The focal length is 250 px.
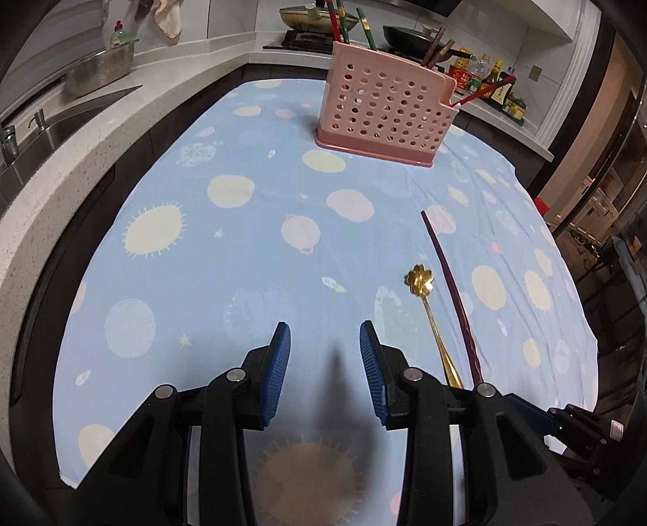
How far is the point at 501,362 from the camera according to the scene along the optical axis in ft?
0.56

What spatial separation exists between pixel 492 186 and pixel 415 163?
0.576ft

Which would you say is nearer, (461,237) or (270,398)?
(270,398)

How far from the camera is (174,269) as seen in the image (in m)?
0.17

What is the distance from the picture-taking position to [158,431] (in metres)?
0.05

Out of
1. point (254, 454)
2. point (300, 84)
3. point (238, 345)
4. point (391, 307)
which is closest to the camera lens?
point (254, 454)

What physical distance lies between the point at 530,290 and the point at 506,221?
0.13 meters

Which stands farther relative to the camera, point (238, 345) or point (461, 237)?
point (461, 237)

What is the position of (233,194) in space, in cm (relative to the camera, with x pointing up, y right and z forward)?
(6.6, -8.8, 22.6)

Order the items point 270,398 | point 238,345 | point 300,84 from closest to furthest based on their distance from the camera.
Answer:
1. point 270,398
2. point 238,345
3. point 300,84

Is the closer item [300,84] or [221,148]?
[221,148]

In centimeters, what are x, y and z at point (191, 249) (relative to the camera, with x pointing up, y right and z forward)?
(1.0, -10.9, 18.4)

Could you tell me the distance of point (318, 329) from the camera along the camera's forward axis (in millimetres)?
167

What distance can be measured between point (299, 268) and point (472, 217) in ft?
0.79

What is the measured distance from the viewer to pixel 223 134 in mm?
286

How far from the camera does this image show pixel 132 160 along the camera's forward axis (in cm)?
24.2

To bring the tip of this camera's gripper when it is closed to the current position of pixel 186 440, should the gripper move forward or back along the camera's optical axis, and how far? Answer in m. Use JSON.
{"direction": "back", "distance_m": 0.073}

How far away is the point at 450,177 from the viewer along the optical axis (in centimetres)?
33.5

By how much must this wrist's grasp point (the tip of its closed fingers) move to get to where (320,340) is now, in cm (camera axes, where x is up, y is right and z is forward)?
(-1.7, -0.2, 3.2)

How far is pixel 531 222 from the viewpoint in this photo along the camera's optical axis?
0.34 metres

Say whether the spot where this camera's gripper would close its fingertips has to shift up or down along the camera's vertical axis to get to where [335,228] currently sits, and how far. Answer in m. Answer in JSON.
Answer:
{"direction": "up", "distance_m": 0.066}

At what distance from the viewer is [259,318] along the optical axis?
0.16 metres

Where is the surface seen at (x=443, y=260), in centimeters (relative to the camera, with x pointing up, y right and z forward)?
(0.2, 11.8, 22.7)

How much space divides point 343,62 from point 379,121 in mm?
91

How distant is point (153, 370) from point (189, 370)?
0.092ft

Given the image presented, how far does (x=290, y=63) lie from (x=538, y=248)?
30.83 inches

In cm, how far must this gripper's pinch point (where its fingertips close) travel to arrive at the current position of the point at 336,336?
3.9
